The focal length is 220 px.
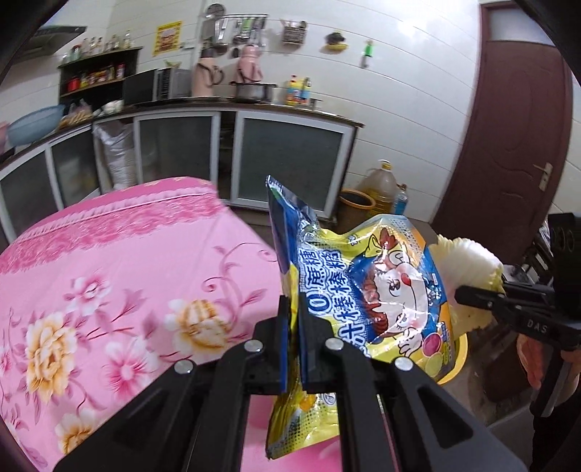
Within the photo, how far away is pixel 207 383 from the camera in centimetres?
6.4

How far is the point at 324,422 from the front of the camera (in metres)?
0.10

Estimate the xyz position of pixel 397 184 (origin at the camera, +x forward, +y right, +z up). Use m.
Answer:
(1.693, 0.907, 0.528)

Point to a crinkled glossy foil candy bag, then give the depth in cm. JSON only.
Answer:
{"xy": [366, 300], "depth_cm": 15.6}

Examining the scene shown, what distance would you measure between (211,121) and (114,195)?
0.80m

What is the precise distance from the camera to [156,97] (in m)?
1.04

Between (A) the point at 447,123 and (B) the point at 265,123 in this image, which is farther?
(A) the point at 447,123

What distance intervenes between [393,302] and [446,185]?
2220 millimetres

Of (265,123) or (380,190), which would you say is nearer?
(265,123)

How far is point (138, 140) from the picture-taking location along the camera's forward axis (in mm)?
1072

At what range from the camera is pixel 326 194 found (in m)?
1.28

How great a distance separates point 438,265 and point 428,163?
1.96 metres

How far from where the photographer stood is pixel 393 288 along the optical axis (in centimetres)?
16.3

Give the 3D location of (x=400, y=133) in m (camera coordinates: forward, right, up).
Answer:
(1.505, 0.906, 0.933)

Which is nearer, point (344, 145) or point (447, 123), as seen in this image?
point (344, 145)

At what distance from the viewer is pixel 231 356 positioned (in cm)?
7.1

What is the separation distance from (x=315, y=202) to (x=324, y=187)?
0.370ft

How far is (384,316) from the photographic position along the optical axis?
0.15 m
